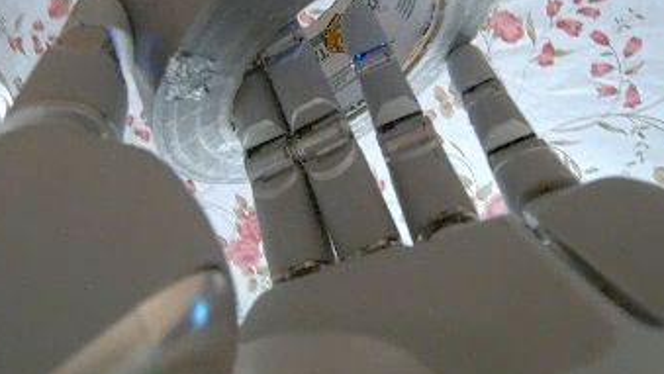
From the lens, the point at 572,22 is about forty-nine centimetres away.
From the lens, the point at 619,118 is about fifty-two centimetres away.
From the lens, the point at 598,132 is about fifty-two centimetres away.
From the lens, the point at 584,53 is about fifty centimetres away.
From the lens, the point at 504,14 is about fifty centimetres away.
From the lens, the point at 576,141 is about fifty-three centimetres away.
